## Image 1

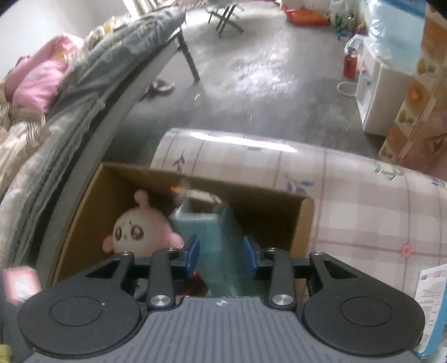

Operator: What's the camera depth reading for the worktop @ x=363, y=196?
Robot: 0.240 meters
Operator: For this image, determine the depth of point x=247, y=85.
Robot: 1.035 meters
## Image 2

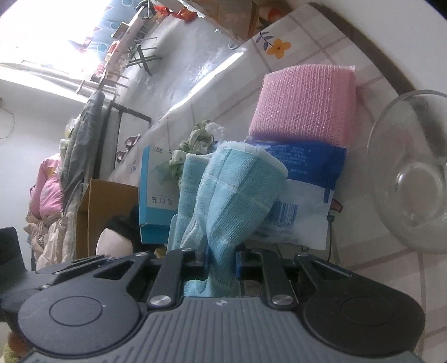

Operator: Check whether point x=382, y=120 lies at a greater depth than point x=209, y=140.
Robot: no
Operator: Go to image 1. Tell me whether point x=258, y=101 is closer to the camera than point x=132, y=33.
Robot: no
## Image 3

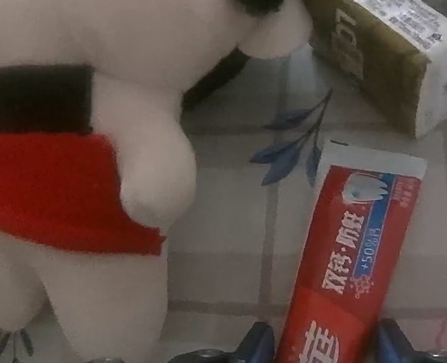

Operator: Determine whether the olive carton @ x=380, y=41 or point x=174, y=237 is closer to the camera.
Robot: the olive carton @ x=380, y=41
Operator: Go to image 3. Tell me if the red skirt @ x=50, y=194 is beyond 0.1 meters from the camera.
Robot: yes
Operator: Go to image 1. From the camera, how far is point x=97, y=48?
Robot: 0.530 meters
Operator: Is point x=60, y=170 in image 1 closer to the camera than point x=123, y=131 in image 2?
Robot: yes
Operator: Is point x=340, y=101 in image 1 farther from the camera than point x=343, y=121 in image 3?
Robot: yes
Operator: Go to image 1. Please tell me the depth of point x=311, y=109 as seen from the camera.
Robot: 0.854 meters
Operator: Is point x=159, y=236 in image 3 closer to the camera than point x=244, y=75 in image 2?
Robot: yes
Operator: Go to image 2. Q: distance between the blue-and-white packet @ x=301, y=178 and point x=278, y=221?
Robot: 0.034 meters
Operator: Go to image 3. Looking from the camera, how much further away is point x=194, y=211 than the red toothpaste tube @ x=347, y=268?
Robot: 0.050 meters
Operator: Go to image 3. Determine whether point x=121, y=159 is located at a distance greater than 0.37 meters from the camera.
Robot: no
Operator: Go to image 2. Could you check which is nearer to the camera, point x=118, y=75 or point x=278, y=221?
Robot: point x=278, y=221
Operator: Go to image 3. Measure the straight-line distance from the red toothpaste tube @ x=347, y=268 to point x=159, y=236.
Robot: 0.065 meters
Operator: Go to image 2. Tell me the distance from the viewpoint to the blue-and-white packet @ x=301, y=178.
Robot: 0.139 meters
